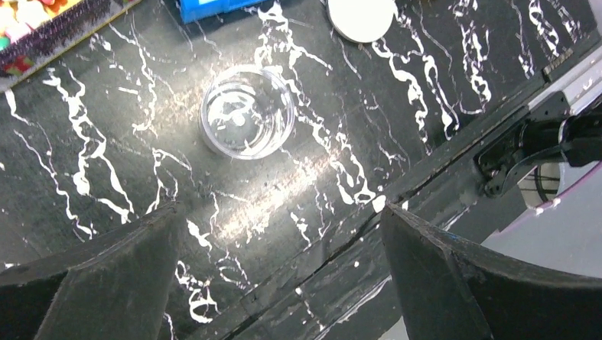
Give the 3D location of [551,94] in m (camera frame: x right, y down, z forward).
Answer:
(0.379, -0.115, 0.512)

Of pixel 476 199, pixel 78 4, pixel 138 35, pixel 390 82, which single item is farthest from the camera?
pixel 476 199

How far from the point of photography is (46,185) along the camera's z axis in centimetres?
28.5

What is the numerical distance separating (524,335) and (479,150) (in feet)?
1.503

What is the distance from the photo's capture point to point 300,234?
1.220 feet

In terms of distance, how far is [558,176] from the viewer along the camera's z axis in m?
0.517

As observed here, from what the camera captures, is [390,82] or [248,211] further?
[390,82]

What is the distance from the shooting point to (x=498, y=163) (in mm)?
470

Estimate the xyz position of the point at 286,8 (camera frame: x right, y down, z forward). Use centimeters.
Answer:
(-1.6, -17.9, 36.4)

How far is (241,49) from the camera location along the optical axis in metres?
0.347

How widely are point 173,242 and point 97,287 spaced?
5.4 cm

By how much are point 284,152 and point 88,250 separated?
28.4 centimetres

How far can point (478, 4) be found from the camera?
0.463 metres

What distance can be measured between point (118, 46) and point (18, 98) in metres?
0.097

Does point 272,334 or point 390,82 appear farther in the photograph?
point 390,82

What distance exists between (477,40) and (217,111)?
0.372 metres

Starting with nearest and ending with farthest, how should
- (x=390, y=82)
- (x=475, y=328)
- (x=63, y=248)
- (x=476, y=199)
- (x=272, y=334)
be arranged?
(x=475, y=328)
(x=63, y=248)
(x=272, y=334)
(x=390, y=82)
(x=476, y=199)

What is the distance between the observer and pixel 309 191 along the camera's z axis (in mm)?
375

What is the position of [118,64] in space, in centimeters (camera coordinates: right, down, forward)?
(-17.4, -10.0, 30.5)

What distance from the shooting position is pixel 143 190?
31.4cm

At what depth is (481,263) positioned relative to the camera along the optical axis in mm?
80

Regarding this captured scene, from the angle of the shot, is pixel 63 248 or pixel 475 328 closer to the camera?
pixel 475 328

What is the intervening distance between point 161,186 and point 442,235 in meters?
0.282
